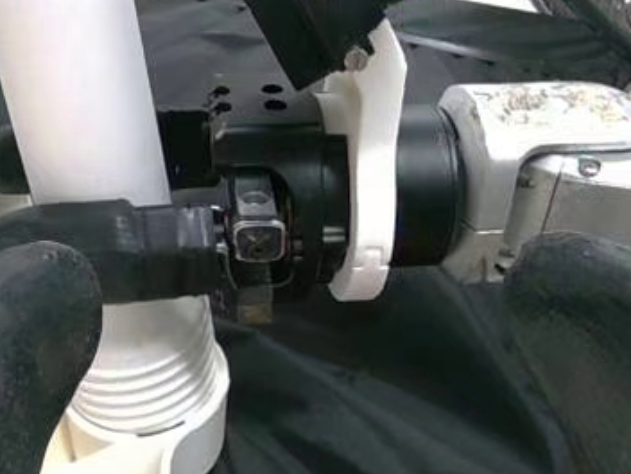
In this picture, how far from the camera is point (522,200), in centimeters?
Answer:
about 19.8 centimeters
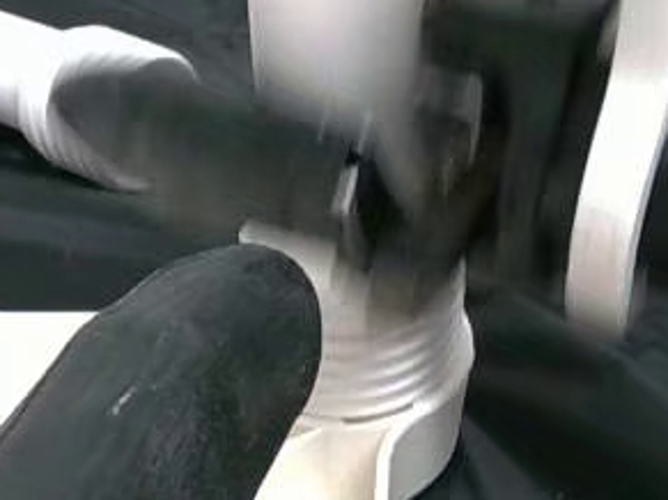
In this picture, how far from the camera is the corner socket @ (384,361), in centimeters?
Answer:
about 18.4 centimeters
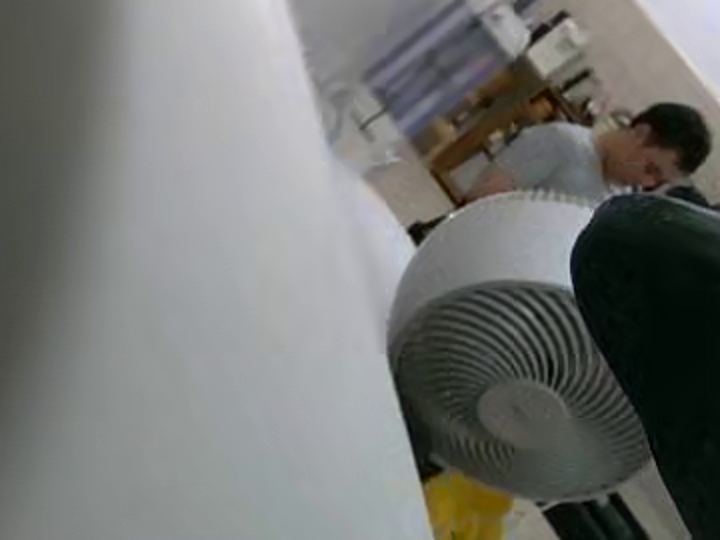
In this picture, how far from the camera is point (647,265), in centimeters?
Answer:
about 8.9 centimeters
